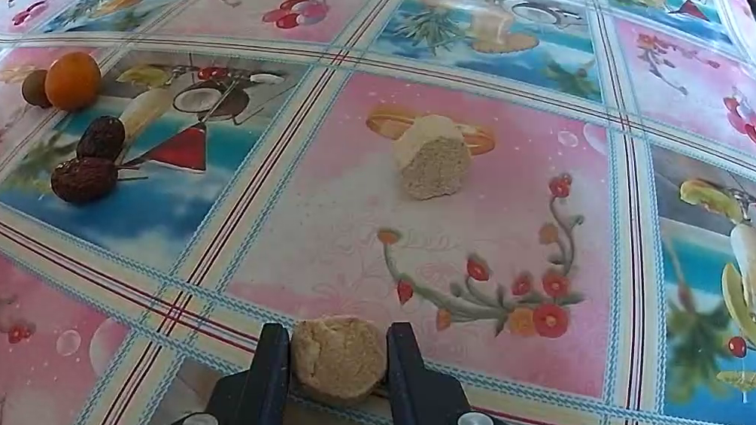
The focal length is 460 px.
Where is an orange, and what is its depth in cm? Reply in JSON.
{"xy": [71, 80], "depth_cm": 20.2}
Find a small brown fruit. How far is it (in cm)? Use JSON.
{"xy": [84, 178], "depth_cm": 16.4}
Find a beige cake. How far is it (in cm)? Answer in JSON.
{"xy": [339, 354], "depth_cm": 11.4}
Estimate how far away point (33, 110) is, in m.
0.224
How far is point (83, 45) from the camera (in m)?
0.267
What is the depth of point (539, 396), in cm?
11.3
